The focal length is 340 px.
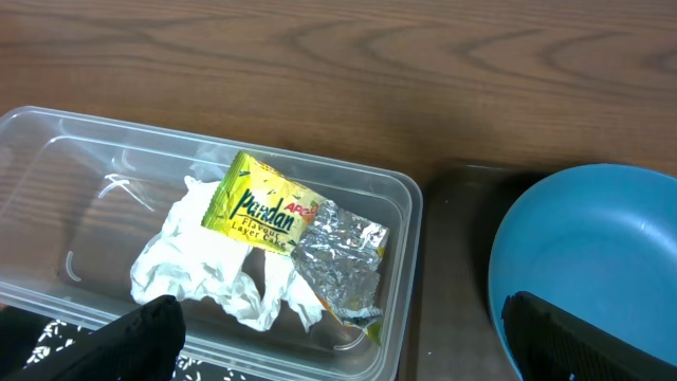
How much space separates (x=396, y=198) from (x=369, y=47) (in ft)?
0.770

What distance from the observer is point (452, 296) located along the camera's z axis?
0.918 feet

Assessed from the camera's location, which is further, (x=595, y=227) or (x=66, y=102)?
(x=66, y=102)

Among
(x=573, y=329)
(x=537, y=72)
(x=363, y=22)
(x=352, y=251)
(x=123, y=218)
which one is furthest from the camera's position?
(x=363, y=22)

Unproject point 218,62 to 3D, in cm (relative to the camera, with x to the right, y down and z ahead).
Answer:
(-14.3, -14.9, 39.8)

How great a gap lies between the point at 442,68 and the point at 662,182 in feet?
0.718

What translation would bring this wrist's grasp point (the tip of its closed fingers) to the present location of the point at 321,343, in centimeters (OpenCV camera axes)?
(-1.6, 9.0, 18.2)

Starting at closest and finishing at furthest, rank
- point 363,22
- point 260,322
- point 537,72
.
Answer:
point 260,322 → point 537,72 → point 363,22

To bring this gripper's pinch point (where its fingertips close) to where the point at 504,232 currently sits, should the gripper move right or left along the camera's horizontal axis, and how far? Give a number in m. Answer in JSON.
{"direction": "right", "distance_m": 0.120}

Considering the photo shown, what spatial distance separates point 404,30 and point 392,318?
1.097 feet

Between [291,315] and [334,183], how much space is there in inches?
4.84

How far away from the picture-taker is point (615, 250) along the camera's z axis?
28.4cm

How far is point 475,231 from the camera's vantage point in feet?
0.985

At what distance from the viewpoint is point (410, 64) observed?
0.380m

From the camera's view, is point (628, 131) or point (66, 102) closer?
point (628, 131)

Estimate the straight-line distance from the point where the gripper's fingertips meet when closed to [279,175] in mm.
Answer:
157

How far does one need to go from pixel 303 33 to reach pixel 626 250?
390 millimetres

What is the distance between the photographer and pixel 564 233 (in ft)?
0.946

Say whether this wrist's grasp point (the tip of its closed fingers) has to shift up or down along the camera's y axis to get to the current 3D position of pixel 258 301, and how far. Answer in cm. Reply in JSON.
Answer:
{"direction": "down", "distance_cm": 5.5}

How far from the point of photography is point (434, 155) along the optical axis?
334 millimetres

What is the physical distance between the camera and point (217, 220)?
227 mm

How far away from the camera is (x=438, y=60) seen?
1.246ft

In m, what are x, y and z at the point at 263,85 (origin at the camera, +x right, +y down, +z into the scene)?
(-0.086, -0.117, 0.381)

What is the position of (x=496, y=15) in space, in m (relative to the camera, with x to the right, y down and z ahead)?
(0.183, -0.207, 0.401)

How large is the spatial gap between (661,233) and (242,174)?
33.2 cm

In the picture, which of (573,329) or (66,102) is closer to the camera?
(573,329)

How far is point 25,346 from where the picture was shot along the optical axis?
0.283 metres
